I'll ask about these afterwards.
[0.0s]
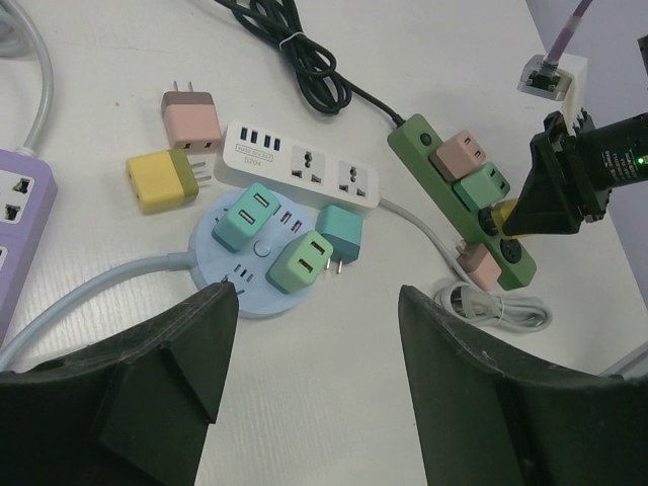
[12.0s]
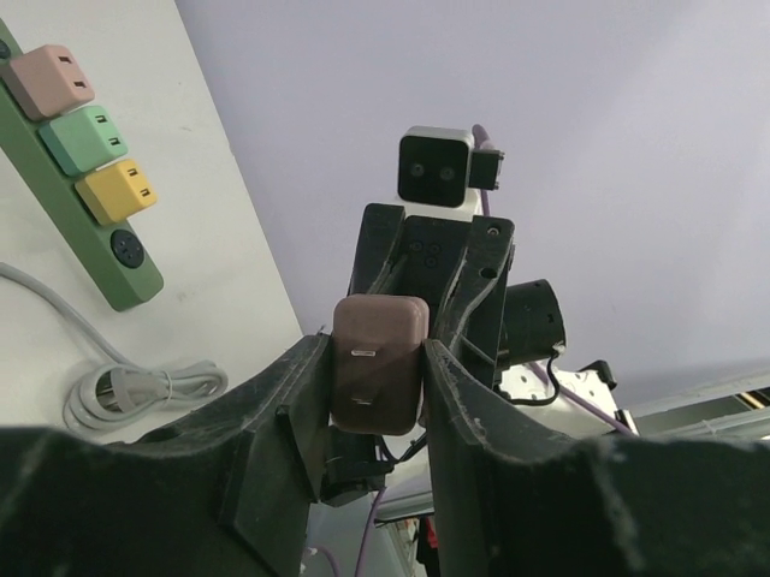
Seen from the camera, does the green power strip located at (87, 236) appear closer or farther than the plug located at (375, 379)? farther
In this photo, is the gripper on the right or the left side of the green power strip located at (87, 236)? right
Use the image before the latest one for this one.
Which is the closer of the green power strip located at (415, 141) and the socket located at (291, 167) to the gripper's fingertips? socket
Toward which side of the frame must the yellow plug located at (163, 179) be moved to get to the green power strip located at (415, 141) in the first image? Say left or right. right
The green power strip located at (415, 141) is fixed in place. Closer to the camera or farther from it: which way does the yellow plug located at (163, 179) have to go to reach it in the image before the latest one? farther
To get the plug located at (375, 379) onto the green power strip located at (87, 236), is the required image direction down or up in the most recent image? up
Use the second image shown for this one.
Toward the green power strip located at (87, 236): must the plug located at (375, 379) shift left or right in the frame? left
